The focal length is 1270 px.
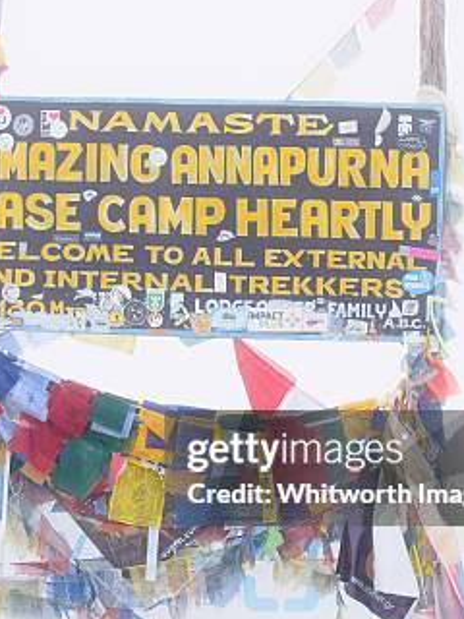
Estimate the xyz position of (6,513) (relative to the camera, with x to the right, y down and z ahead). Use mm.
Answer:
(-992, 897, 5601)

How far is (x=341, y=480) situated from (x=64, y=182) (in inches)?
69.0

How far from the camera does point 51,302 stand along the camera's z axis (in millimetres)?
5448

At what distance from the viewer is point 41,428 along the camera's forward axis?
218 inches

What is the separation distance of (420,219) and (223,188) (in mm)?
851

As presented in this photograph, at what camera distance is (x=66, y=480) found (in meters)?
5.57

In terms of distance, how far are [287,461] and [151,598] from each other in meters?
0.84

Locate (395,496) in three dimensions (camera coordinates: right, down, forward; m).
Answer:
(0.70, 0.80, 5.51)

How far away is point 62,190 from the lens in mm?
5446

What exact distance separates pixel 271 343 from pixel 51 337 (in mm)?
998

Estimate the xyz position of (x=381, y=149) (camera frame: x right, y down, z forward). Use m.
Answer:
(0.64, -0.68, 5.41)

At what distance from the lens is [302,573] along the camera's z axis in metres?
5.56

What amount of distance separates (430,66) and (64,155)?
5.30ft

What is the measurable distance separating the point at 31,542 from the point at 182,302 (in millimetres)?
1266

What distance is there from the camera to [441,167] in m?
5.40

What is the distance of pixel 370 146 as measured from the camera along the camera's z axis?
5.42 meters

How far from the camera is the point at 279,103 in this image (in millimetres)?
5446

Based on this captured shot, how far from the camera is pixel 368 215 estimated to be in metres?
5.41
